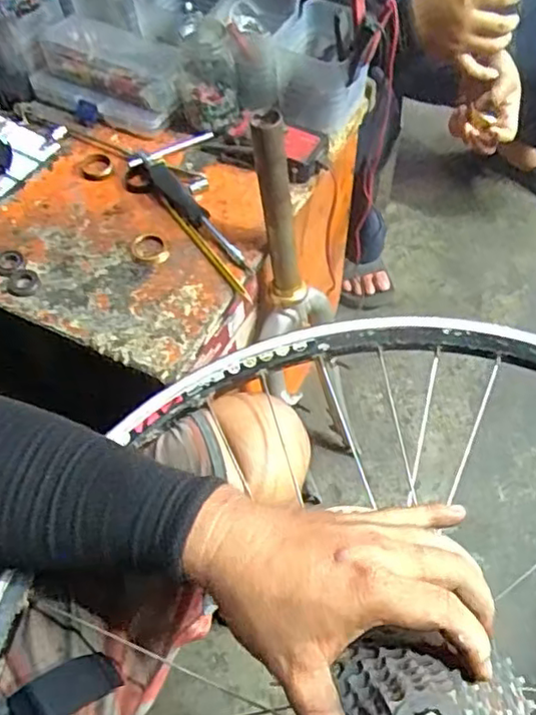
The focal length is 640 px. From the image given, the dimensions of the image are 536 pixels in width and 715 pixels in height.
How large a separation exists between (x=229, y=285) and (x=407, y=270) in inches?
26.81

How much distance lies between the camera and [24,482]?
391 mm

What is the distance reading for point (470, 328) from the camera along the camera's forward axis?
0.48 meters

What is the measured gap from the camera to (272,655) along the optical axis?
332 millimetres

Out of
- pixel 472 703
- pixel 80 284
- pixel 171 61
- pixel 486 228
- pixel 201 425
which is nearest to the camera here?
pixel 472 703

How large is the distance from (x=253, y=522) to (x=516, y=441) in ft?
2.65

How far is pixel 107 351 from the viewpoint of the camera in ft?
2.01

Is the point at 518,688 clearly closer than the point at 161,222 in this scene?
Yes

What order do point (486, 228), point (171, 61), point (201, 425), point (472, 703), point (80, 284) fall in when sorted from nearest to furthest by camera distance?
1. point (472, 703)
2. point (201, 425)
3. point (80, 284)
4. point (171, 61)
5. point (486, 228)

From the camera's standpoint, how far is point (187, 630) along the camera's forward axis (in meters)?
0.53

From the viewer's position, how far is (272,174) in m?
0.60

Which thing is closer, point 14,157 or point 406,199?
point 14,157

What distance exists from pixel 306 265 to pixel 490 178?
2.473 ft

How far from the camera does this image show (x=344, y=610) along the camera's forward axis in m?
0.33

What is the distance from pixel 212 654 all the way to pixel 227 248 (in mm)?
580

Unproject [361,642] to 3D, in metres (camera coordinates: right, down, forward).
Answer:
(0.054, 0.166, 0.361)

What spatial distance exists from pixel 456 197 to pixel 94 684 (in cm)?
120.9

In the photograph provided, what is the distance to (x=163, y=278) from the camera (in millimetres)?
660

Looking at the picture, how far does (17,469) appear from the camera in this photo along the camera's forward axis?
1.288 ft

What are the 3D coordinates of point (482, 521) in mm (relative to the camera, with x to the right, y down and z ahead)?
(341, 261, 986)

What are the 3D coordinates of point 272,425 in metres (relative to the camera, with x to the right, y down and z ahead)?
(0.004, 0.052, 0.489)

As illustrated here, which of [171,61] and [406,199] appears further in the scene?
[406,199]

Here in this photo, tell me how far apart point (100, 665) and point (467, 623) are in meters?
0.27
